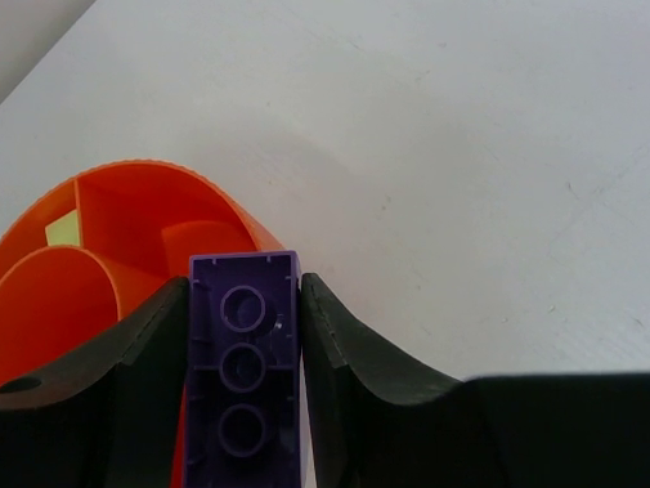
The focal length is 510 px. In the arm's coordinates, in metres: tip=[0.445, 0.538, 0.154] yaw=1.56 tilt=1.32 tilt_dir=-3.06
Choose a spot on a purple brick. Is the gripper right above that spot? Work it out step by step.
Purple brick: at (245, 442)
Where the gripper would land: (246, 285)
Gap right in the image ≈ -0.001 m
Gap up in the image ≈ -0.042 m
Image right, in the arm's axes = (cos(yaw), sin(yaw)) = (cos(1.56), sin(1.56)) = (0.011, 1.000)
Image up, in the arm's axes = (-sin(yaw), cos(yaw)) = (-1.000, 0.011)
Move = gap right · image right + gap up · image up = -0.001 · (0.011, 1.000) + (-0.042) · (-1.000, 0.011) = (0.042, -0.001) m
New position = tip + move = (0.445, 0.538) + (0.042, -0.001) = (0.487, 0.537) m
Length of the move = √(0.042² + (-0.001)²) = 0.042 m
Lined up (within 0.02 m)? 0.042 ≥ 0.02, so no
